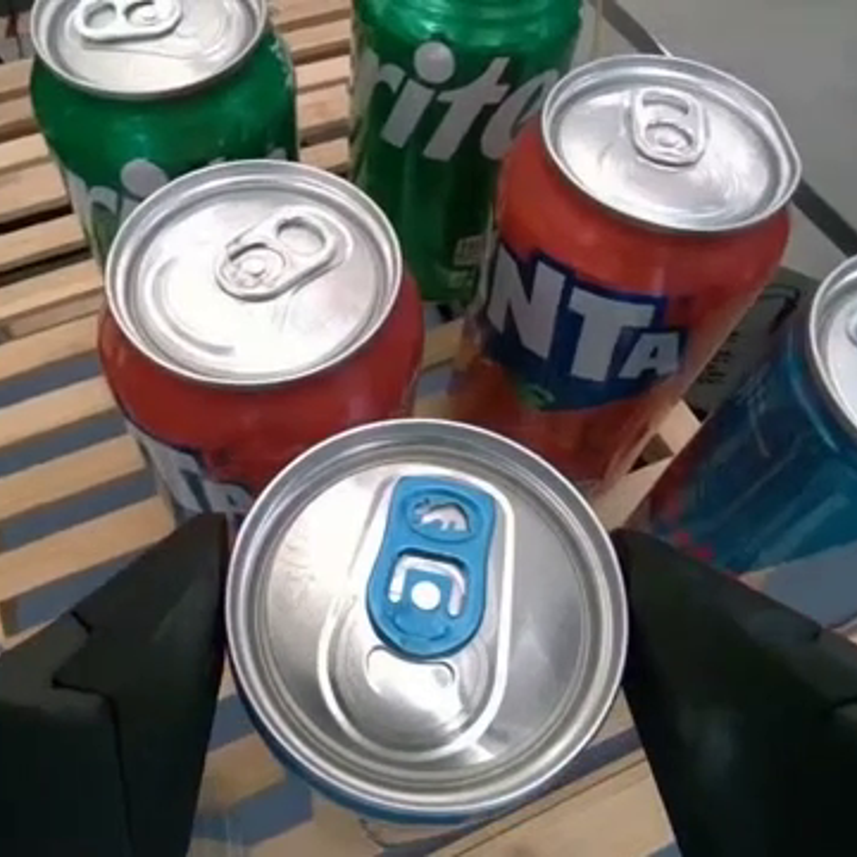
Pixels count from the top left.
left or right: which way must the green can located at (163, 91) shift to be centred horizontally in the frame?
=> Right.
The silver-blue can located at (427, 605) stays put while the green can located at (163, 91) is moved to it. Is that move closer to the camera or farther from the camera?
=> Closer.
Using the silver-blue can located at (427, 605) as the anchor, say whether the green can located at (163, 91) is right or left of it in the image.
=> Left.
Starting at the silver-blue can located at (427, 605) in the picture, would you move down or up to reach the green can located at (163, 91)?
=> Up.
